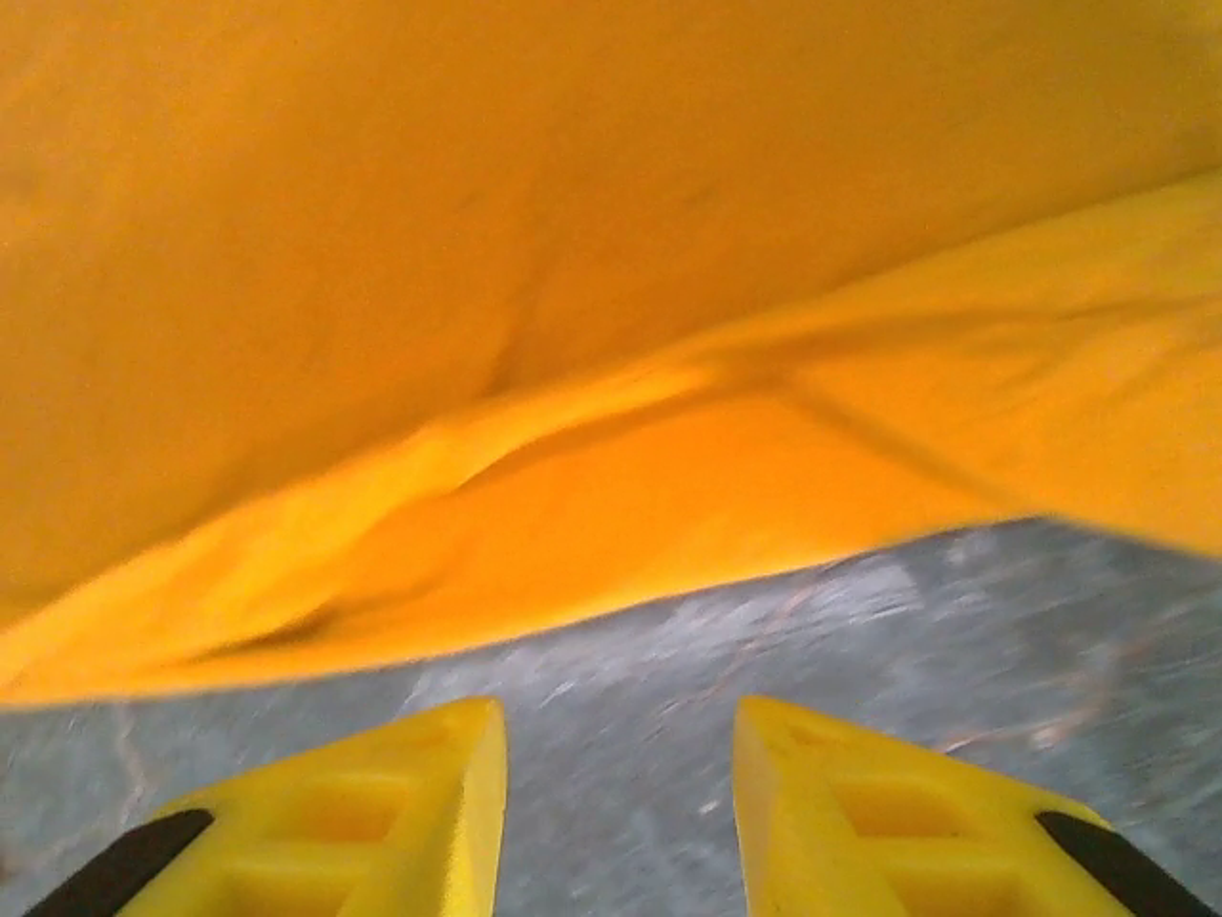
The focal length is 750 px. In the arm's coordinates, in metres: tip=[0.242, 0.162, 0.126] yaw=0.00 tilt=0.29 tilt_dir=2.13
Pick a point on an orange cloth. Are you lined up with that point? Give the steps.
Orange cloth: pixel (434, 325)
Going straight down, the gripper lands at: (683, 502)
Gap right in the picture ≈ -0.067 m
Gap up in the picture ≈ 0.045 m
Picture right, in the arm's axes = (cos(yaw), sin(yaw)) = (cos(0.00), sin(0.00)) = (1.000, 0.000)
Picture up, in the arm's axes = (-sin(yaw), cos(yaw)) = (0.000, 1.000)
Move = gap right × picture right + gap up × picture up = -0.067 × (1.000, 0.000) + 0.045 × (0.000, 1.000) = (-0.067, 0.045) m
Target = tip + move = (0.242, 0.162) + (-0.067, 0.045) = (0.175, 0.207) m
Length of the move = √((-0.067)² + 0.045²) = 0.081 m
Lined up (within 0.02 m)? 0.081 ≥ 0.02, so no
